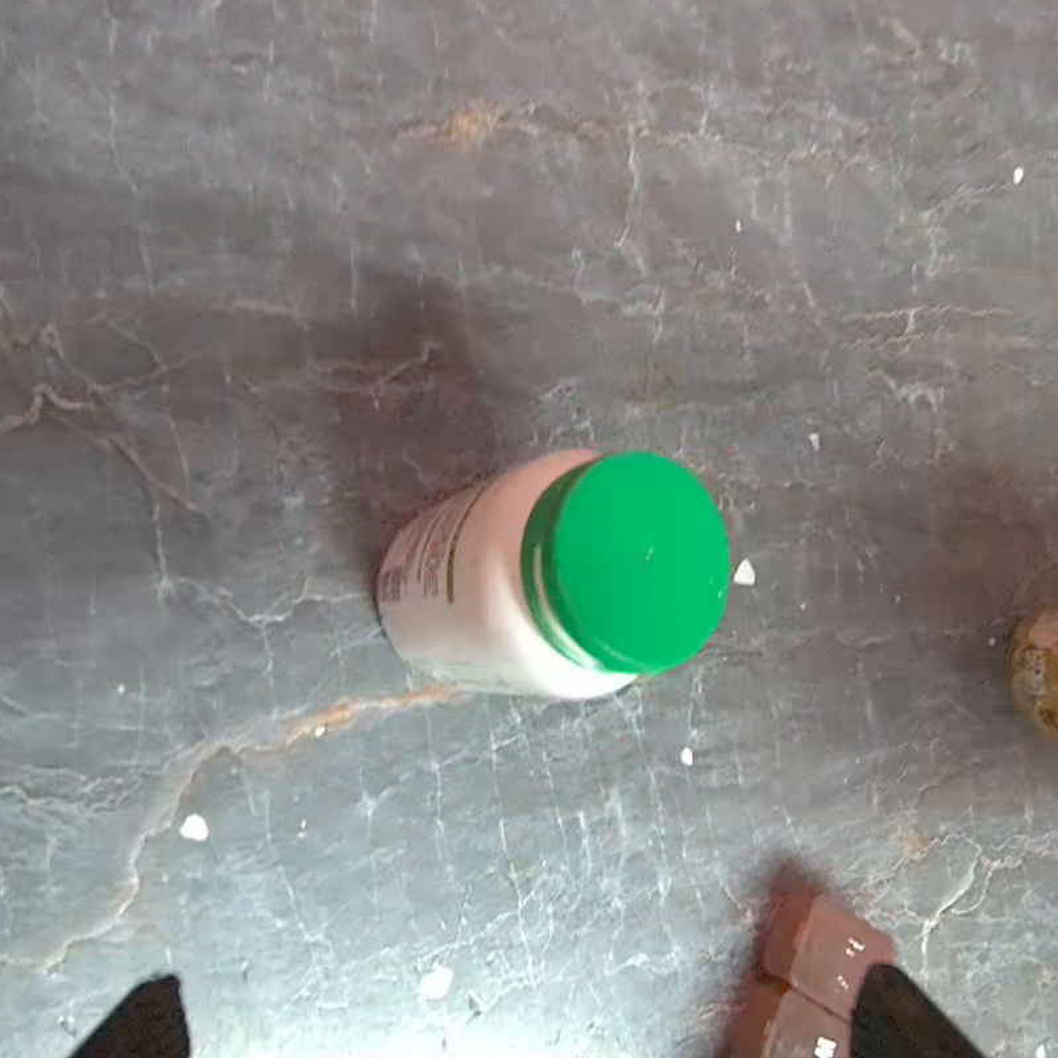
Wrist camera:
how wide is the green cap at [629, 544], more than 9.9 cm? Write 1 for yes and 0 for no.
0
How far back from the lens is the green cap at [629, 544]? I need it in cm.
16.8 cm
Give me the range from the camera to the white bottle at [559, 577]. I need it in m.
0.162 m
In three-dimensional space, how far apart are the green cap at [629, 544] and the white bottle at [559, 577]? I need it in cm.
1.6 cm
